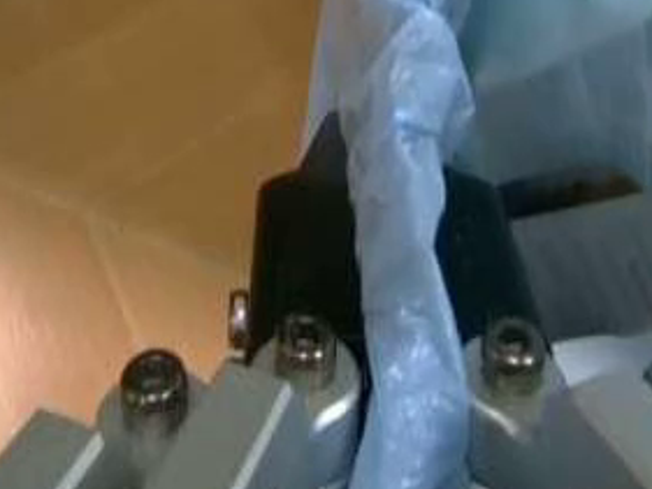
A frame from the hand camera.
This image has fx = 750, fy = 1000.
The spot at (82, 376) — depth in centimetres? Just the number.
82.6
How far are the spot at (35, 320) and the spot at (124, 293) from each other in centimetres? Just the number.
9.6
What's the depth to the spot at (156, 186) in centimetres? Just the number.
88.8
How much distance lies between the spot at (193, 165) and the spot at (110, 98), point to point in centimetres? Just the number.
11.6
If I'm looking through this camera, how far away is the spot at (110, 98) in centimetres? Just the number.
88.9
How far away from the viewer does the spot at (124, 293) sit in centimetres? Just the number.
85.6
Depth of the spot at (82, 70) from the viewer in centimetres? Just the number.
88.5
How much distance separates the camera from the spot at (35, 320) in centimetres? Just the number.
82.1
